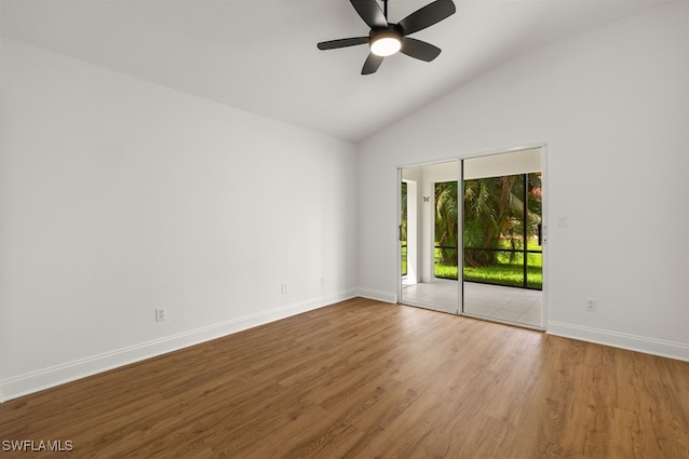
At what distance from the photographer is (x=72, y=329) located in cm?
253

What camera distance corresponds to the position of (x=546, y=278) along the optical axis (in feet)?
11.7

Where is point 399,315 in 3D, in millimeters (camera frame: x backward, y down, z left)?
(-4205, 1198, -756)

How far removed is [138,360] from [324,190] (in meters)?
3.13

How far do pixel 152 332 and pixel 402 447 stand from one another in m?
2.55

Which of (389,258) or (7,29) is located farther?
(389,258)

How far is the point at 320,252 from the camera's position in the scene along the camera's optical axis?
475cm

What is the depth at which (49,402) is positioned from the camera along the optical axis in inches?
87.3

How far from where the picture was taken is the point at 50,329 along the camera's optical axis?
7.97ft

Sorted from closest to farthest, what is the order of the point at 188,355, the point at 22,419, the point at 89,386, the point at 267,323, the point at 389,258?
the point at 22,419 → the point at 89,386 → the point at 188,355 → the point at 267,323 → the point at 389,258

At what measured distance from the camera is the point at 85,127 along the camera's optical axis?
2587mm

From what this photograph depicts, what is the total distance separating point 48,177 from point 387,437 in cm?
316

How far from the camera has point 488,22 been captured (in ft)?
10.2

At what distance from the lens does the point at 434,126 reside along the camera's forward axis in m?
4.45

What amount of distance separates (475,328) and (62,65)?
15.7ft

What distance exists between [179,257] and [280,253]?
130 cm

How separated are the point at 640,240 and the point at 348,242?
3.64m

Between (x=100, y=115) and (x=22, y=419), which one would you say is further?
(x=100, y=115)

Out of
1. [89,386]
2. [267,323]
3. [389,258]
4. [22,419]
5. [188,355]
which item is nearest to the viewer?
[22,419]

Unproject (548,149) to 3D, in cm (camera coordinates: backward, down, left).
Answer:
(-355, -93, -238)

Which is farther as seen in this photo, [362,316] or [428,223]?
[428,223]

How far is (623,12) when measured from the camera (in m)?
3.07

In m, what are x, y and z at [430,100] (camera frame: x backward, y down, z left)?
(-4.42, -1.87, -1.25)
